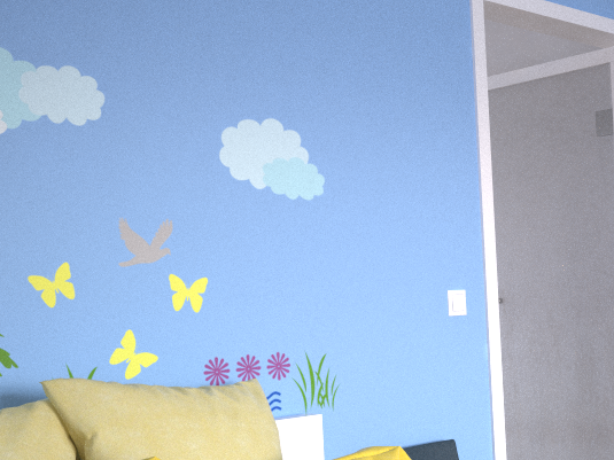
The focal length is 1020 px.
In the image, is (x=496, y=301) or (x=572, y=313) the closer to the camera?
(x=496, y=301)

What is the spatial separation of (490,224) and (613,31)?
1061mm

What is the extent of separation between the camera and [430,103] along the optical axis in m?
3.17

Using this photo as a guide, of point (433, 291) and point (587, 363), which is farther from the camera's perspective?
point (587, 363)

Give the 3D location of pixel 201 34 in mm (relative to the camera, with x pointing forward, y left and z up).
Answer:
(2665, 264, 492)

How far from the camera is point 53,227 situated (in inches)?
93.1

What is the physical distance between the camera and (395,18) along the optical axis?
310 centimetres

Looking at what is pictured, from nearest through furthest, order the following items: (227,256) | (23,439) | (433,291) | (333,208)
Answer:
1. (23,439)
2. (227,256)
3. (333,208)
4. (433,291)

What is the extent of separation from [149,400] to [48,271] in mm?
417

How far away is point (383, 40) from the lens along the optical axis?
306 centimetres

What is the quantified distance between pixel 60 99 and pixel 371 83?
3.19 feet

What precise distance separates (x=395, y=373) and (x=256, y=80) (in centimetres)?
93

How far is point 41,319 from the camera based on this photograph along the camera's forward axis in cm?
232

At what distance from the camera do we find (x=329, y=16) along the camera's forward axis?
2940mm

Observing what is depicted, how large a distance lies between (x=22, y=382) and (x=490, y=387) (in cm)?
154

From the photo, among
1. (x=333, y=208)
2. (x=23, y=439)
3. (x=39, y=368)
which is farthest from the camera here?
(x=333, y=208)

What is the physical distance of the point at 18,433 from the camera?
78.4 inches

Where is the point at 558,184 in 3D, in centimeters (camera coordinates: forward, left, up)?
(417, -104, 19)

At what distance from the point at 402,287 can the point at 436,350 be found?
0.24m

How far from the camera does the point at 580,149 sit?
13.4 ft

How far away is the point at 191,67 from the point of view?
2.64 metres

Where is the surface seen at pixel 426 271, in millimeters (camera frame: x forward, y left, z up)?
(3087, -364, -126)
